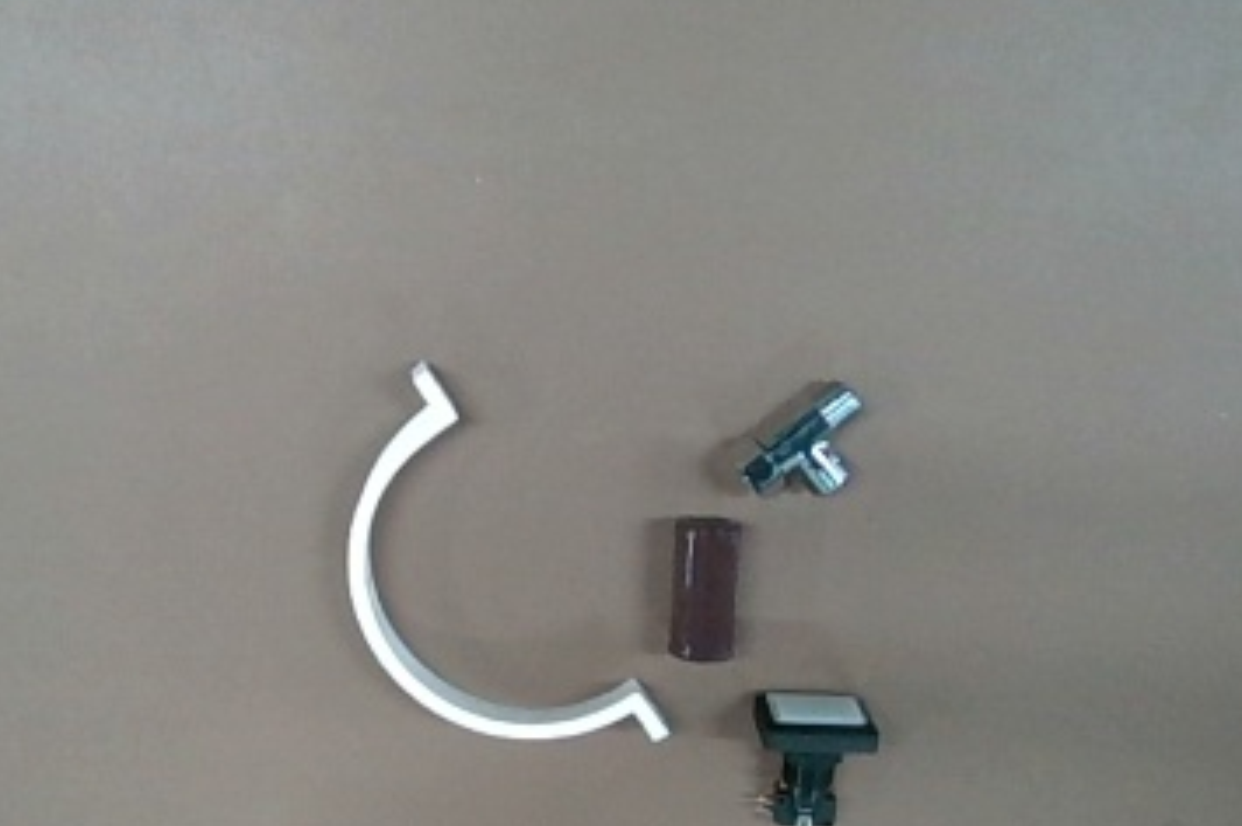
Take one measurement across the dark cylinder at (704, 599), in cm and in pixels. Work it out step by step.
True size ≈ 6.2 cm
Edges: (701, 660), (708, 520)
Apparent size = √((708 - 701)² + (660 - 520)²) = 140 px
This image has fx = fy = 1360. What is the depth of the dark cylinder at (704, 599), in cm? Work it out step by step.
Distance = focal length · true size / apparent size = 1360 · 6.2 / 140 = 60.2 cm
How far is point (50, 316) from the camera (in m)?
0.61
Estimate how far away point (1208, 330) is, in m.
0.59
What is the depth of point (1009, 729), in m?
0.63
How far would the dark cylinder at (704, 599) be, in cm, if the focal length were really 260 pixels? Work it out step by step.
Distance = focal length · true size / apparent size = 260 · 6.2 / 140 = 11.5 cm
